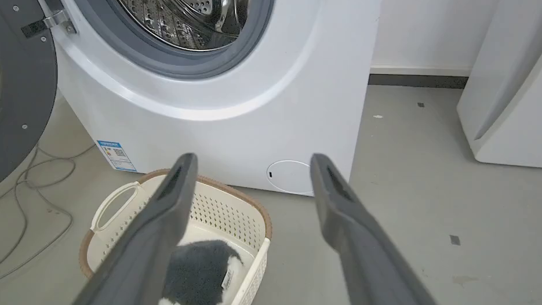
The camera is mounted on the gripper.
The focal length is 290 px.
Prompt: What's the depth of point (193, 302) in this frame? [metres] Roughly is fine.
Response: 0.43 metres

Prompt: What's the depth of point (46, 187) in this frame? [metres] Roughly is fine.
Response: 0.78 metres

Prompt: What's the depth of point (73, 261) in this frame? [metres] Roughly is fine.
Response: 0.61 metres

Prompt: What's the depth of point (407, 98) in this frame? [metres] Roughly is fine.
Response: 0.93 metres

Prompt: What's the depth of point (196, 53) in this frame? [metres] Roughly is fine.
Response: 0.50 metres

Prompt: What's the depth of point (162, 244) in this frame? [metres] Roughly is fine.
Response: 0.08 metres

